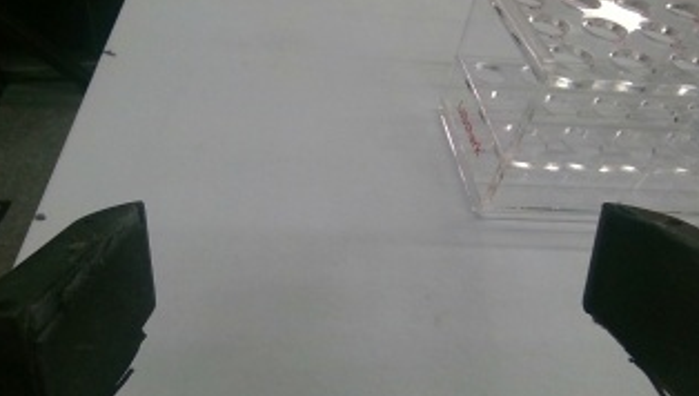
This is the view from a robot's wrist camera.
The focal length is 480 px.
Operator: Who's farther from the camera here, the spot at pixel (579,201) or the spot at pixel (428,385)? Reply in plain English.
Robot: It's the spot at pixel (579,201).
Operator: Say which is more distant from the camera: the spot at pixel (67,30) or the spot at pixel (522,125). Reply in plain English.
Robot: I'd go with the spot at pixel (67,30).
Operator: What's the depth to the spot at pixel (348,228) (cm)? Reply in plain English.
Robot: About 20.2 centimeters from the camera.
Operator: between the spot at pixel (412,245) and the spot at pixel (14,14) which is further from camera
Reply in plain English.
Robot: The spot at pixel (14,14) is the more distant one.
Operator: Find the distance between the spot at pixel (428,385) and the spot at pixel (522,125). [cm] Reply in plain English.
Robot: 10.0 centimeters
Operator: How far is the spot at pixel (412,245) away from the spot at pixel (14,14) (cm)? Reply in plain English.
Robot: The distance is about 137.9 centimeters.
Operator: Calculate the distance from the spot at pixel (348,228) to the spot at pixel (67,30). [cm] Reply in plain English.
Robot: That's roughly 131.4 centimeters.
